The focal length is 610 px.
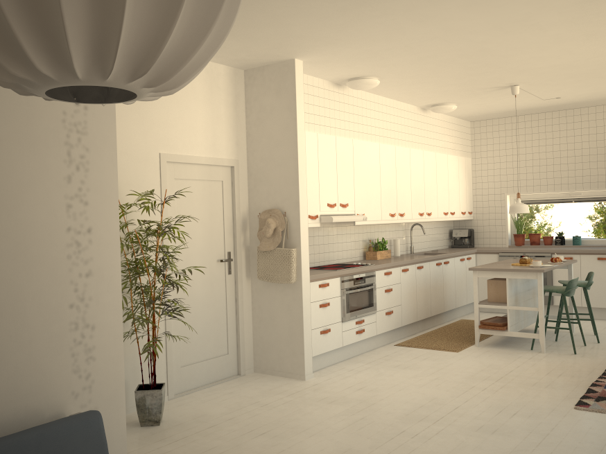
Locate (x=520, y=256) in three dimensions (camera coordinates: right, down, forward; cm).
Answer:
(305, 41, 872)

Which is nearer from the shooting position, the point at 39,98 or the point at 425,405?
the point at 39,98

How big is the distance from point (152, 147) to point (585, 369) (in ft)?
14.2

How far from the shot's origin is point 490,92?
24.3 ft

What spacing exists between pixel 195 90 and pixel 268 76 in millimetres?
735

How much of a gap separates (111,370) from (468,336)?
18.2 feet

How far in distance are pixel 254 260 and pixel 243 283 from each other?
245 mm

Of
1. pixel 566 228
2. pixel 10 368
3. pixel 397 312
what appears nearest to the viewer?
pixel 10 368

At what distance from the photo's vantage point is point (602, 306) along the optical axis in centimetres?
815

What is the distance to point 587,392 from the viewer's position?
16.0 feet

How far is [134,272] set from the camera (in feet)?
14.9

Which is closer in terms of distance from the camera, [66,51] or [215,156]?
[66,51]

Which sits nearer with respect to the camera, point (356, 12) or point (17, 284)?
point (17, 284)

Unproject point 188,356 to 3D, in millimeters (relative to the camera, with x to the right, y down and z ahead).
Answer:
(-983, 1116, 5278)

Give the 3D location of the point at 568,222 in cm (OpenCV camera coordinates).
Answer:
(387, -6, 905)

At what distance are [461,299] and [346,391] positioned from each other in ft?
13.0

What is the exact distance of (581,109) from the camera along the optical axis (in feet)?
28.7

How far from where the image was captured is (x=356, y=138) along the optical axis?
690 centimetres

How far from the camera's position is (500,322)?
6727 millimetres

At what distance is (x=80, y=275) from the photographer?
241cm

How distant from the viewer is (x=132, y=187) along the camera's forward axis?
4.78 m

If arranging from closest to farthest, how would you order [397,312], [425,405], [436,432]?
[436,432]
[425,405]
[397,312]

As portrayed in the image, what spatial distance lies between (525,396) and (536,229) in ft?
15.9
